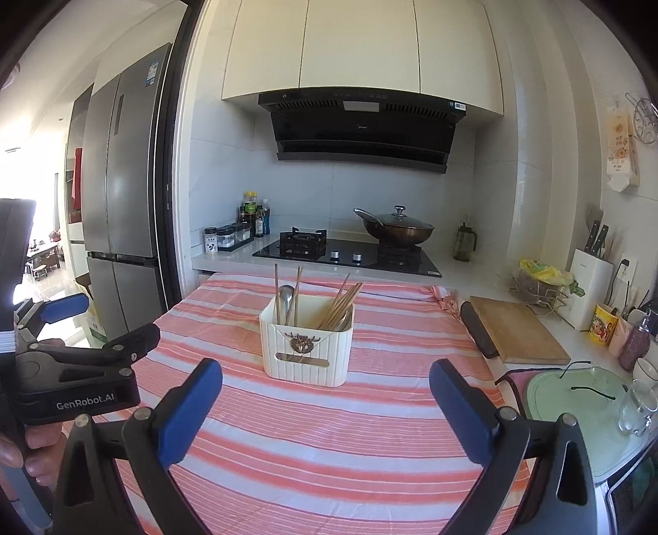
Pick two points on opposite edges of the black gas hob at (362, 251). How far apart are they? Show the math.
Real size ≈ 71.2 cm
Opposite edges: (275, 241), (429, 259)
Size in pixels = sqrt((429 - 275)^2 + (259 - 241)^2) = 155 px
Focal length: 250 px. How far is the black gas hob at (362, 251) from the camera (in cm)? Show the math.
Distance from the camera = focal length * real size / size in pixels = 250 * 71.2 / 155 = 114.8 cm
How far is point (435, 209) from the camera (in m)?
1.243
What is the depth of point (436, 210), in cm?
124.3
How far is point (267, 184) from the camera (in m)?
1.365
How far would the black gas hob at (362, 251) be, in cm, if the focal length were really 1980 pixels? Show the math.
Distance from the camera = focal length * real size / size in pixels = 1980 * 71.2 / 155 = 909.5 cm
